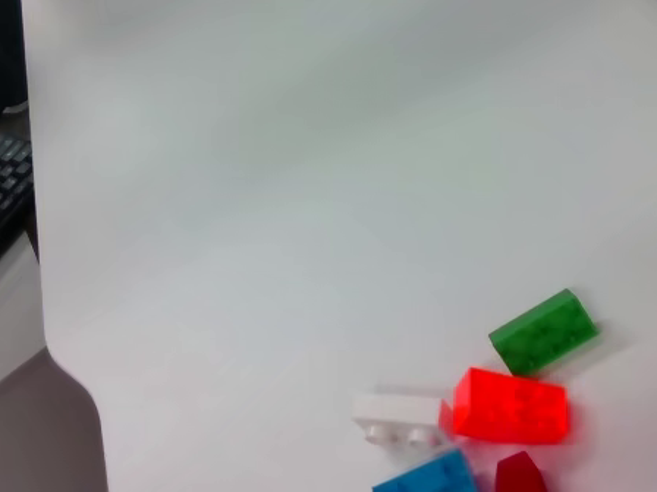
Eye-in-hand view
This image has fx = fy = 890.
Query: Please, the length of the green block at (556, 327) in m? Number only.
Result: 0.031
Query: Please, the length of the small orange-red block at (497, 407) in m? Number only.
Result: 0.035
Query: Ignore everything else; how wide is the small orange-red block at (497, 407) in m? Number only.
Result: 0.020
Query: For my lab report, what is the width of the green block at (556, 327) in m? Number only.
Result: 0.017
